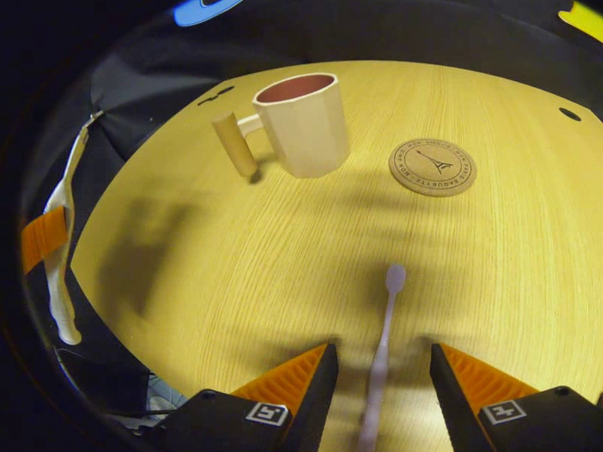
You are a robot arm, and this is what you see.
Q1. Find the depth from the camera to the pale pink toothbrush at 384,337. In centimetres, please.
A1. 13.7 centimetres

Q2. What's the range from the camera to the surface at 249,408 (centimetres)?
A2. 6.7 centimetres

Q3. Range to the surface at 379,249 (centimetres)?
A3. 17.9 centimetres

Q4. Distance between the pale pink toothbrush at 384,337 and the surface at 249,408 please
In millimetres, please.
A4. 105 millimetres

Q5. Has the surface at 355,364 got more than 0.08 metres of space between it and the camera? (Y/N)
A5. Y

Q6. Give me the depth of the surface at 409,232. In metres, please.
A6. 0.178 metres

